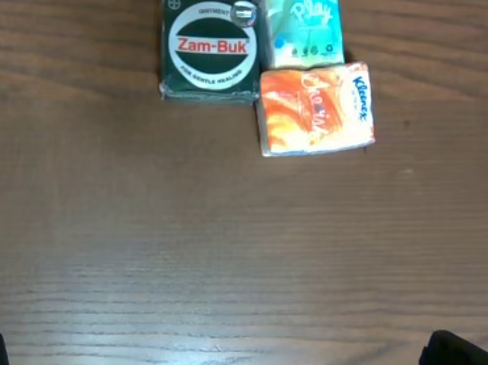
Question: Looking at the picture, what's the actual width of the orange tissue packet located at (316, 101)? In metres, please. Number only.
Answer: 0.073

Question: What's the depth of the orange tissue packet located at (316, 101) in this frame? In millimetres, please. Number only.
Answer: 272

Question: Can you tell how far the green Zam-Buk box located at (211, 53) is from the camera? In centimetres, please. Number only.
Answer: 27.0

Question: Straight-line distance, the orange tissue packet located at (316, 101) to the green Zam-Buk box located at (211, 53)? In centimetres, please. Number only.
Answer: 7.4

